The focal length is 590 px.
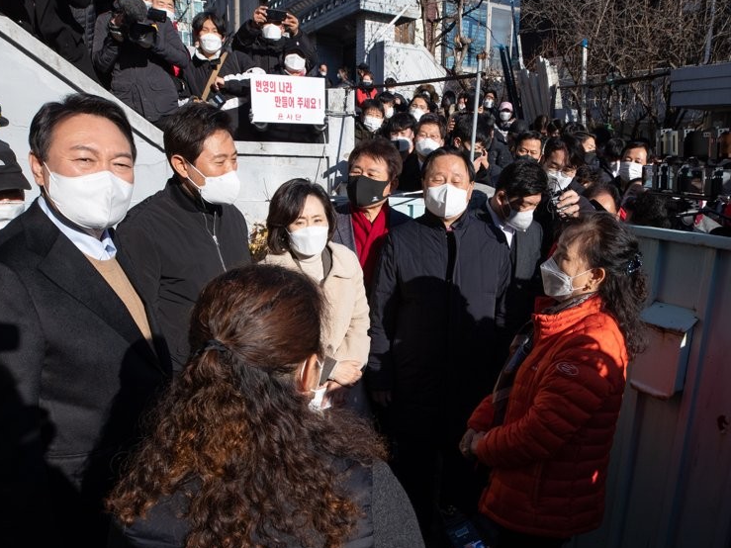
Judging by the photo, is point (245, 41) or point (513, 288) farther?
point (245, 41)

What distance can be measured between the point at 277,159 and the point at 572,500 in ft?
18.5

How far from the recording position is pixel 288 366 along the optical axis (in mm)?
1235

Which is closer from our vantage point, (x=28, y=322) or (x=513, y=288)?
(x=28, y=322)

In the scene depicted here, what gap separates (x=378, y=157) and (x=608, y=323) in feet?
6.85

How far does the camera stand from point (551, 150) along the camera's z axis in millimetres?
5352

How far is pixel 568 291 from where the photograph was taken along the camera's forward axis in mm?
2086

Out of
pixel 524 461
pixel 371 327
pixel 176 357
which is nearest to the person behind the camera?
pixel 524 461

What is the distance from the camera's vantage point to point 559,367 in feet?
6.20

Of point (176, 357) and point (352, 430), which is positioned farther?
point (176, 357)

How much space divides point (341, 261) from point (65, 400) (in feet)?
5.05

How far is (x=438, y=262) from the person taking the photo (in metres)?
3.01

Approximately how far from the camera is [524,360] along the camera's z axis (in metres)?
2.20

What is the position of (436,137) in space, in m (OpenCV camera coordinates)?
(0.74, -1.42, 6.22)

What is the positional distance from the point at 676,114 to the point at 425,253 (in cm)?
918

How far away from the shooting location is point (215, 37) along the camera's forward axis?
292 inches

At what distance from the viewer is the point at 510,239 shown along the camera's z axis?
3.30 m

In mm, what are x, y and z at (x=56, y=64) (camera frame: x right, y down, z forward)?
(-3019, -2038, 5741)

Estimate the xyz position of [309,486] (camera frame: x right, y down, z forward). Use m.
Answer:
(-0.11, 0.41, 1.11)

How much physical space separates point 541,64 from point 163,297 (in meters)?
9.32

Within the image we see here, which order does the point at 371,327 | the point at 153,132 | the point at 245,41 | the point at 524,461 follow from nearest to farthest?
the point at 524,461, the point at 371,327, the point at 153,132, the point at 245,41

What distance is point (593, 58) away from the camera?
13.5 meters

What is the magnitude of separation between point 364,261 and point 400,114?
4.40m
